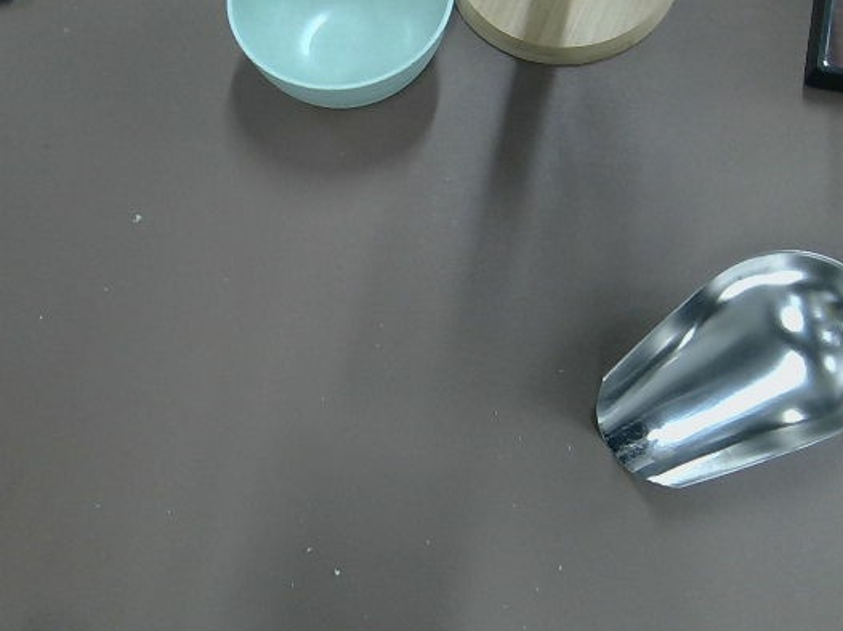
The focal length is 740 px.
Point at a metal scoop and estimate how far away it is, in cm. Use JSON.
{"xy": [774, 357], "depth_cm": 38.4}
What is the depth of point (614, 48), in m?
0.471
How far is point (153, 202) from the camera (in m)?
0.470
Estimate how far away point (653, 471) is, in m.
0.390
